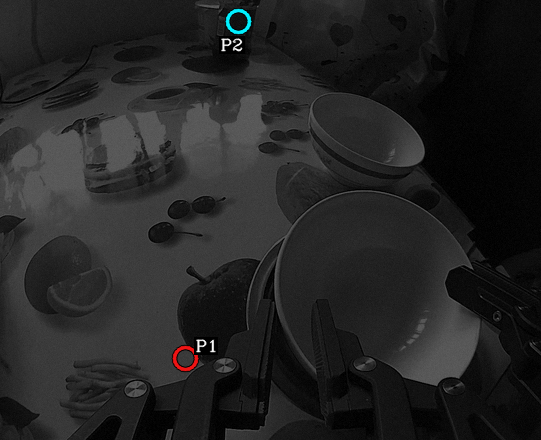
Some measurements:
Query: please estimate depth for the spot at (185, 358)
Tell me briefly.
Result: I'd say 6.3 inches.
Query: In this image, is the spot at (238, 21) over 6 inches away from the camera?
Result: yes
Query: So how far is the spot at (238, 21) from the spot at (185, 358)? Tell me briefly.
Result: Around 17.3 inches, point to point.
